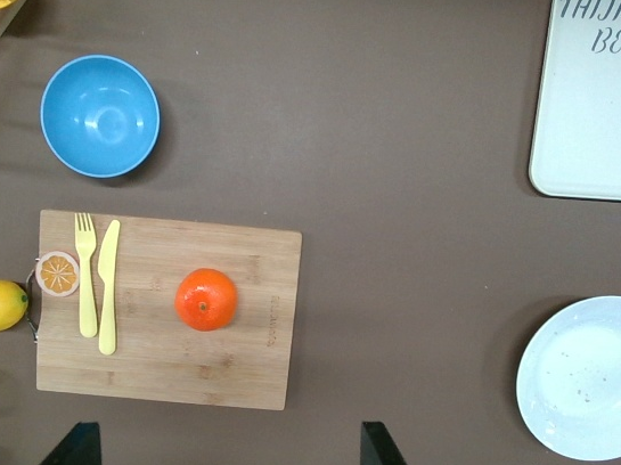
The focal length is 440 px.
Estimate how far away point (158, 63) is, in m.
0.540
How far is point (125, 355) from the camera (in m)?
0.573
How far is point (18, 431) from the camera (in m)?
0.597
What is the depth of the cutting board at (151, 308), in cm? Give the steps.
Actual size ≈ 32.1 cm
Opposite edges: (43, 299), (292, 321)
Size in the image = sqrt((292 - 43)^2 + (321 - 299)^2) = 250 px
Depth = focal length * actual size / size in the image = 440 * 32.1 / 250 = 56.5 cm
